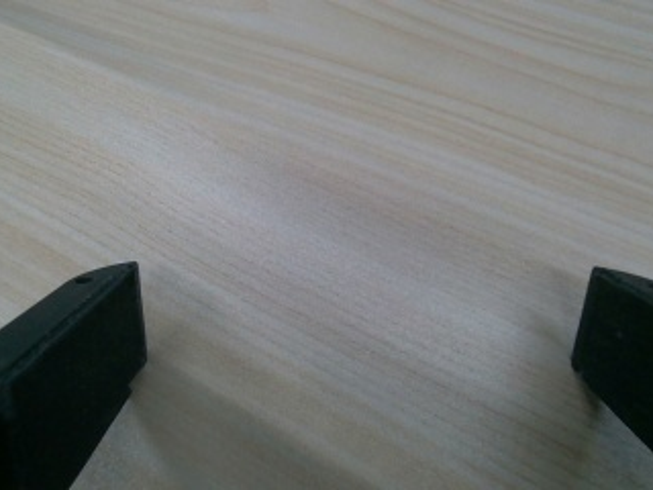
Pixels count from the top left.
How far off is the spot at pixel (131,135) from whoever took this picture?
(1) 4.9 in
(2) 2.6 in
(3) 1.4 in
1
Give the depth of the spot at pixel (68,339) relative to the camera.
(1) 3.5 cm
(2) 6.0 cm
2
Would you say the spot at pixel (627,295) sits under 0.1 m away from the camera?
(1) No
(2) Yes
2
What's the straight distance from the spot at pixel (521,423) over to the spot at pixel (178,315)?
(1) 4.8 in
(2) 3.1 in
2
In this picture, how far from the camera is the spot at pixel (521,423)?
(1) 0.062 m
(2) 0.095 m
2
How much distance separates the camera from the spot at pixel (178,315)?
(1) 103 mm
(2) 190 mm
1
